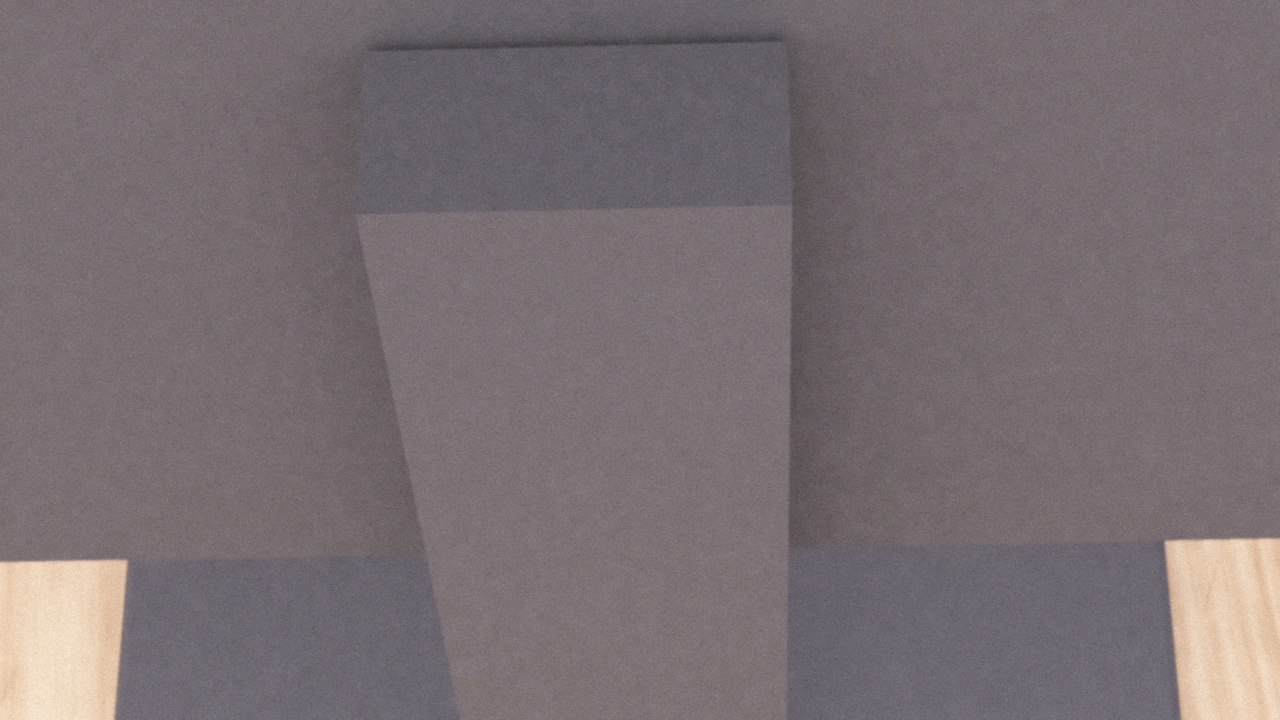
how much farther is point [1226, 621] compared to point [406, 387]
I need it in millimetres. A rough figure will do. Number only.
235
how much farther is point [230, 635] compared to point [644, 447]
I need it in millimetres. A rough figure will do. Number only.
215
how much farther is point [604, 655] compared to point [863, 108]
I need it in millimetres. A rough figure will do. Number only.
90
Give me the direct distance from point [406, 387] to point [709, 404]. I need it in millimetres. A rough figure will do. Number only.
42
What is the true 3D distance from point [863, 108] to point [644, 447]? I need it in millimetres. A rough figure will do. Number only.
61
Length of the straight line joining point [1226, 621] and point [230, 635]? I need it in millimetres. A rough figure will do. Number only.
209
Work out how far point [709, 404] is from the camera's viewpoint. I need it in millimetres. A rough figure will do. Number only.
452
